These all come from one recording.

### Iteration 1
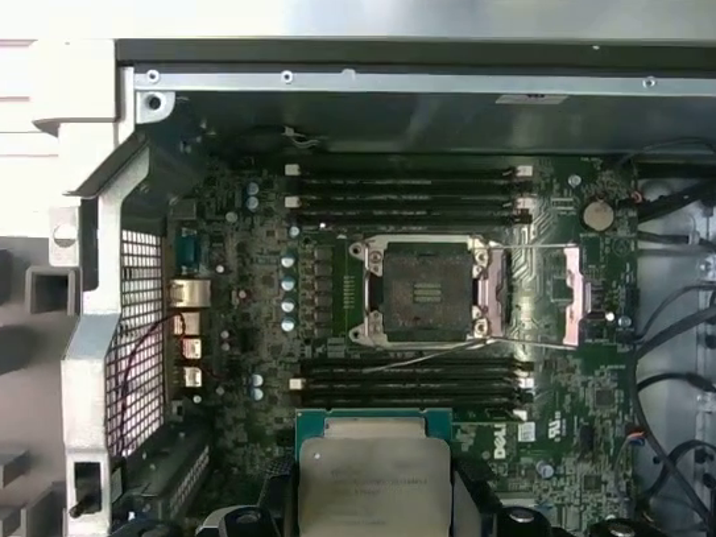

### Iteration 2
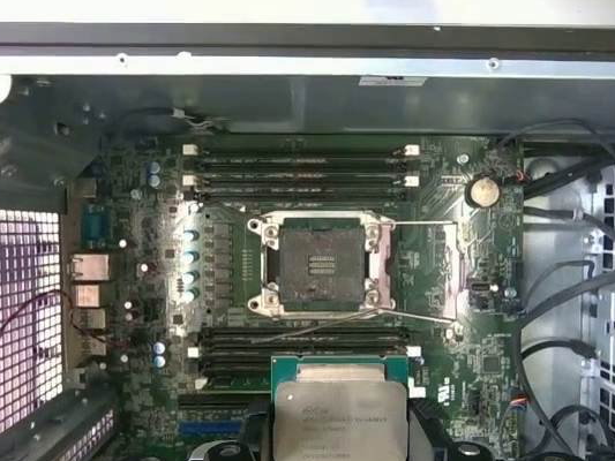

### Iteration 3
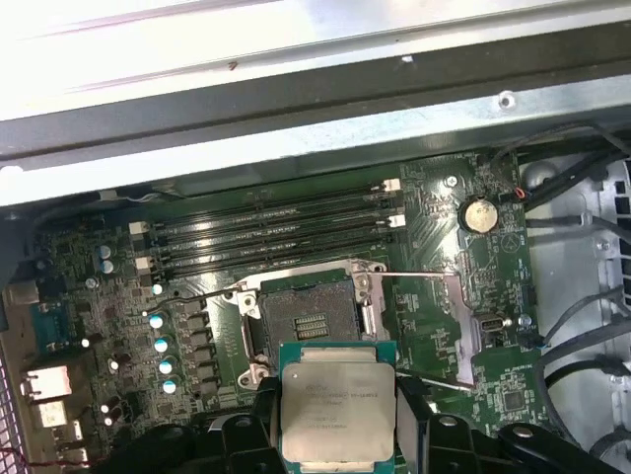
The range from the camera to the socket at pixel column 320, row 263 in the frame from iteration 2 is 0.32 m.

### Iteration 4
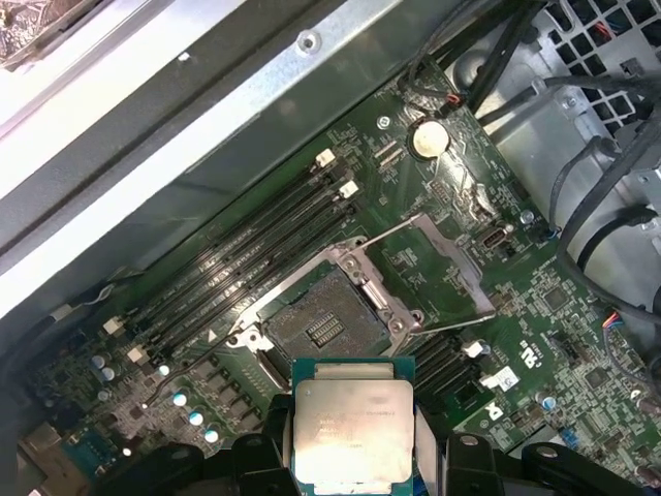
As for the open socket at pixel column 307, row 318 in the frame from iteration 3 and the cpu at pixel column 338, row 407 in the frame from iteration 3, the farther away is the open socket.

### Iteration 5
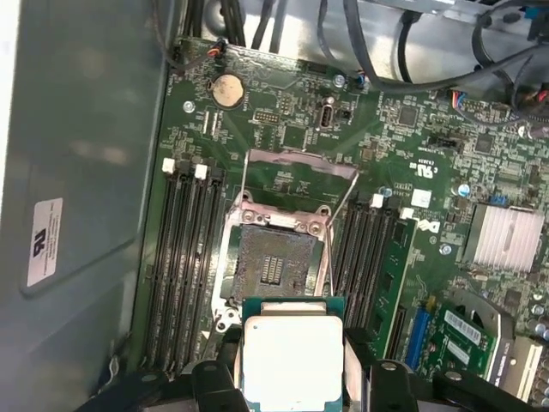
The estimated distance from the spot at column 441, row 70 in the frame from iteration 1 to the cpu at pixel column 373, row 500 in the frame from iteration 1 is 0.15 m.

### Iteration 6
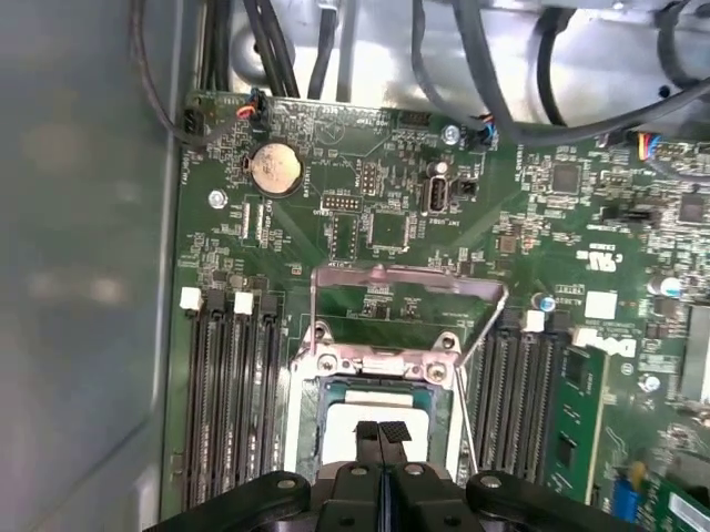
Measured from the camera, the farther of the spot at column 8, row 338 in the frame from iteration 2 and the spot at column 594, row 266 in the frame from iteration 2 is the spot at column 594, row 266 in the frame from iteration 2.
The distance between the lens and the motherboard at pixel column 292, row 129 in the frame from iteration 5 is 0.23 m.
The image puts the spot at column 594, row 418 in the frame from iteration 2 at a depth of 0.33 m.
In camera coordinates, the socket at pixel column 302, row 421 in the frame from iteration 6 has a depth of 0.19 m.
